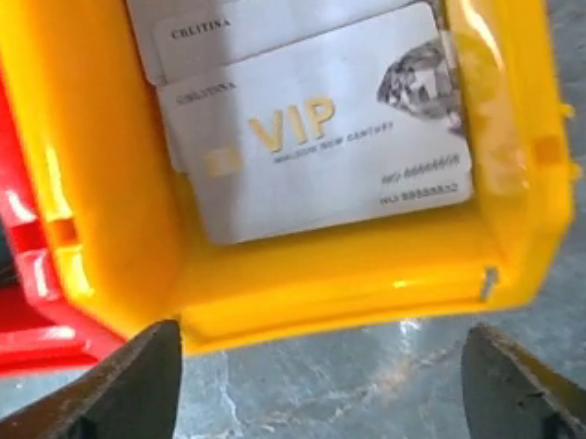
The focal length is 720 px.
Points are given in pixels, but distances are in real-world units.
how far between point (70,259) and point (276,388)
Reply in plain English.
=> Point (70,259) and point (276,388) are 11.8 cm apart.
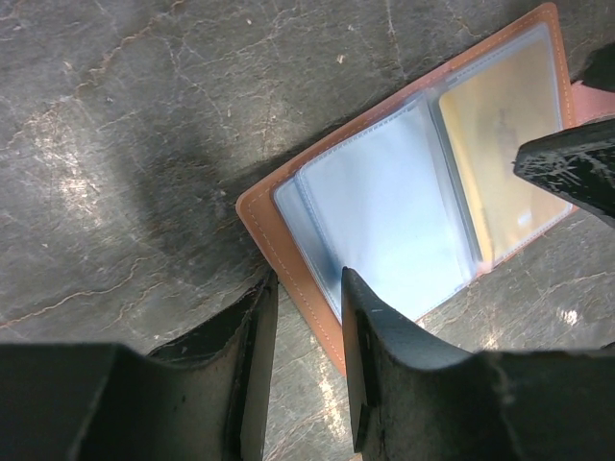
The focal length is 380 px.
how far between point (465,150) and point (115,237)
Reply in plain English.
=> Point (465,150) and point (115,237) are 13.9 cm apart.
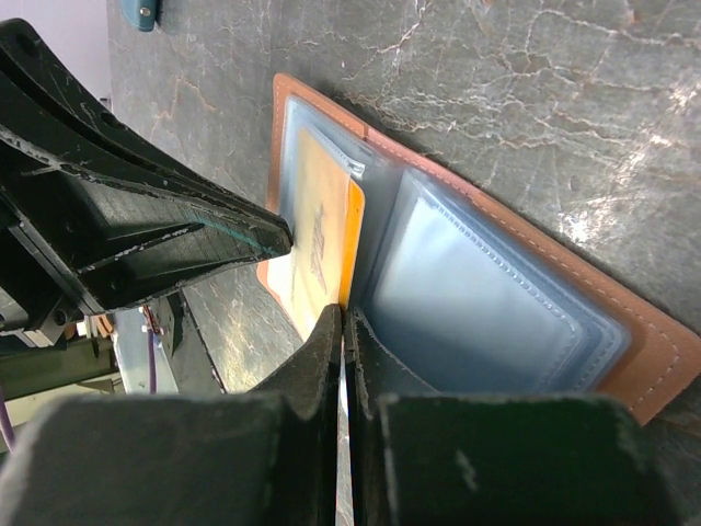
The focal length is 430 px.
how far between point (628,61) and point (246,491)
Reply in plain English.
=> Point (628,61) and point (246,491) are 9.5 cm apart.
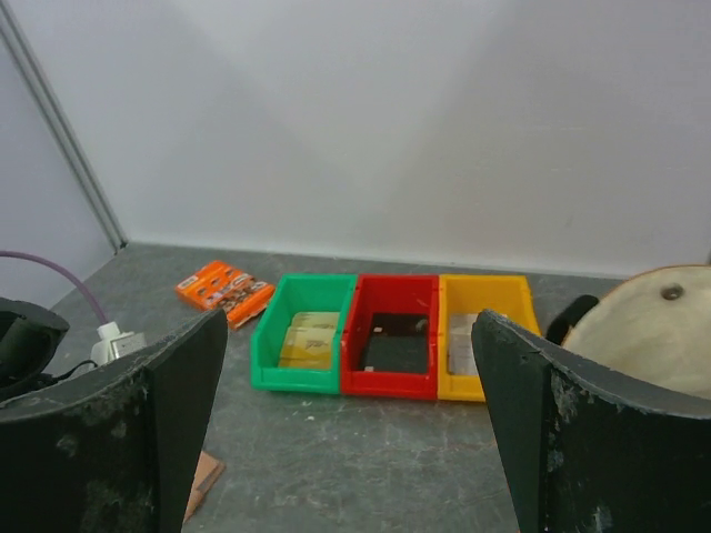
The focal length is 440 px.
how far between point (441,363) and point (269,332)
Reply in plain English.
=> Point (441,363) and point (269,332) are 24.1 cm apart.
